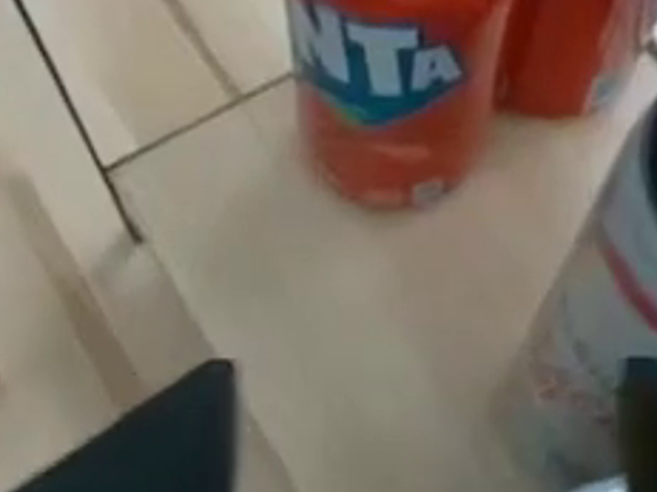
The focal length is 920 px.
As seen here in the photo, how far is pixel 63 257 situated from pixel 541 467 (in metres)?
0.201

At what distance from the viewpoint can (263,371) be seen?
0.983 ft

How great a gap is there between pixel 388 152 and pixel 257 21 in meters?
0.159

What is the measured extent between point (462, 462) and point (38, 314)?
0.173 metres

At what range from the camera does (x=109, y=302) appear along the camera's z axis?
14.10 inches

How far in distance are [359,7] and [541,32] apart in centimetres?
8.2

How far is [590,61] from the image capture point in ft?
0.954

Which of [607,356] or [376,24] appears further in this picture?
[376,24]

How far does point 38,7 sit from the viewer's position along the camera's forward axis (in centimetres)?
41.7

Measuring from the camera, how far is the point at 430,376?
0.296m

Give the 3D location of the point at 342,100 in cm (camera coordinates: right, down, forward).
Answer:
(0.4, -4.1, 26.1)

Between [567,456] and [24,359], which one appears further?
[24,359]

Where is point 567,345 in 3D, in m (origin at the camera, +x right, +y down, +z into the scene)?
(0.053, 0.022, 0.205)

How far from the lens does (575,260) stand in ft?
0.630

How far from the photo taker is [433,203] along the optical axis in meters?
0.320

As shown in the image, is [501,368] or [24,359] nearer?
[501,368]

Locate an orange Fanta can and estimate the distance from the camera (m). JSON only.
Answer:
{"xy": [408, 1], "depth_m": 0.218}

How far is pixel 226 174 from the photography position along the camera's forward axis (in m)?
0.328
